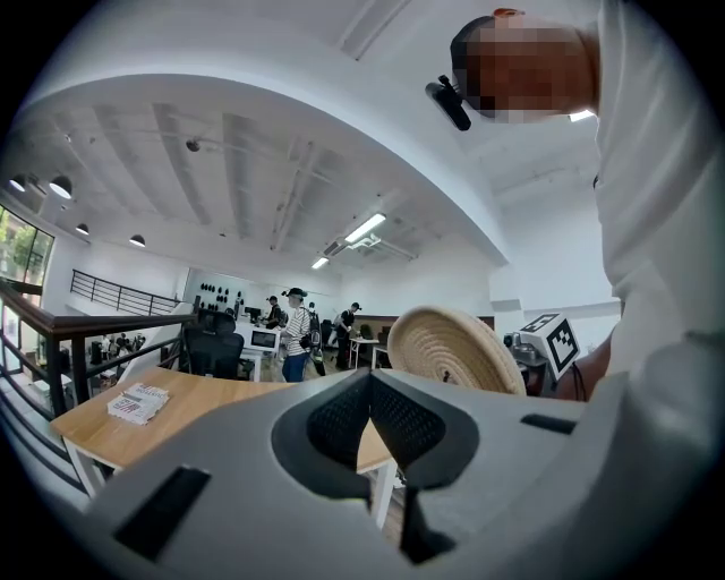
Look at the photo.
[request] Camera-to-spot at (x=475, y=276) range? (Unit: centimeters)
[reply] 260
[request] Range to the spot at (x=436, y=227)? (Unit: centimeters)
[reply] 313
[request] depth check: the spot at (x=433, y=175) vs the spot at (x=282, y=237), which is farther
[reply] spot at (x=282, y=237)
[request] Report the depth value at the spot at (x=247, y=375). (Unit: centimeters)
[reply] 135
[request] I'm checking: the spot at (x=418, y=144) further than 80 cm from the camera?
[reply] Yes.
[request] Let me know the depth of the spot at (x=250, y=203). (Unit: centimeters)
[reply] 342
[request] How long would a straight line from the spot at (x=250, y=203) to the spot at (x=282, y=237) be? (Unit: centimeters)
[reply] 132
